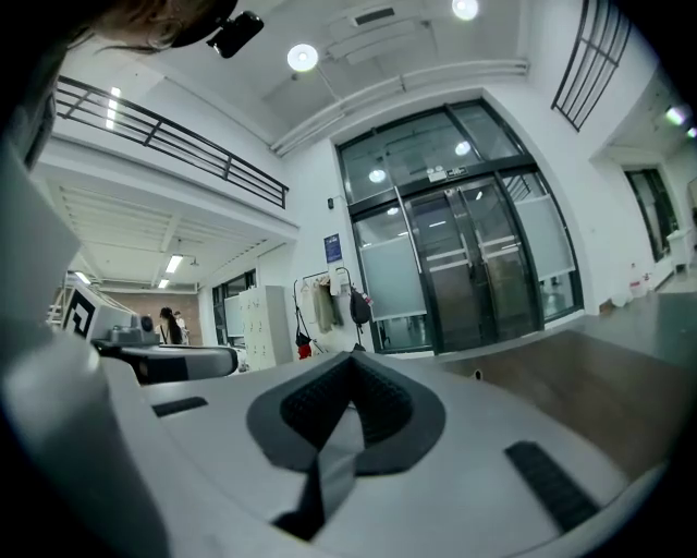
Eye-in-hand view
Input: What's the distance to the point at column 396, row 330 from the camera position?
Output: roughly 2461 millimeters
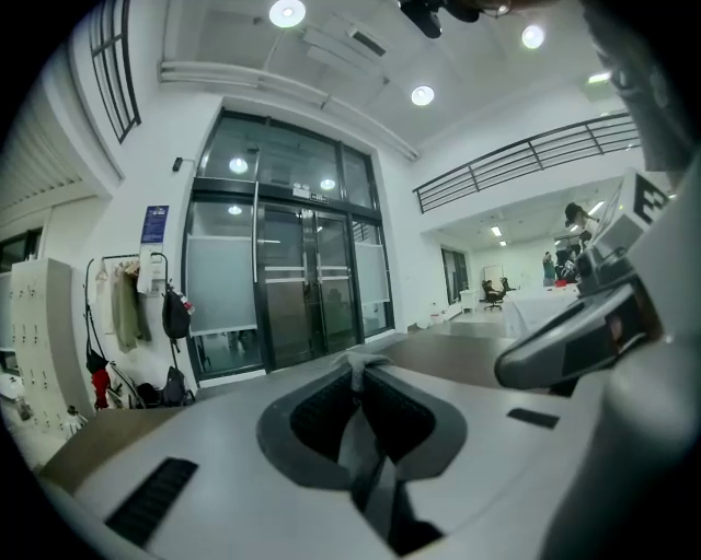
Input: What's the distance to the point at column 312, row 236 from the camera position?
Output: roughly 2552 millimeters
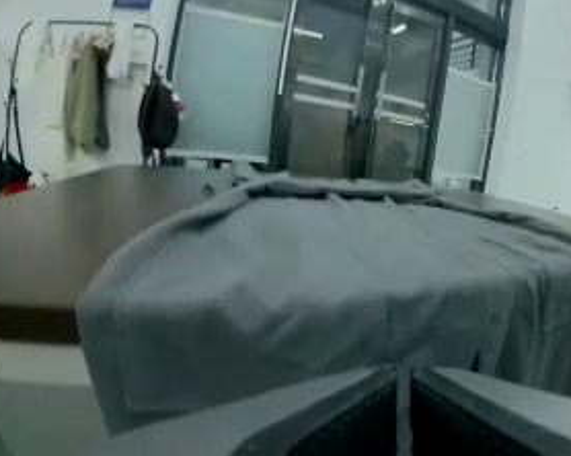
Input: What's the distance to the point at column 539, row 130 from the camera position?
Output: roughly 2811 millimeters
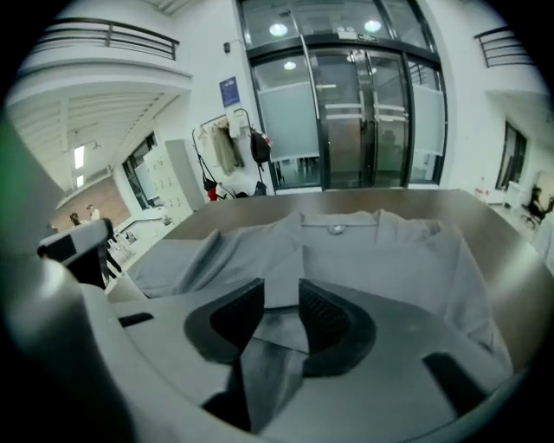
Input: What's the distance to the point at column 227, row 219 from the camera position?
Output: roughly 380 millimeters
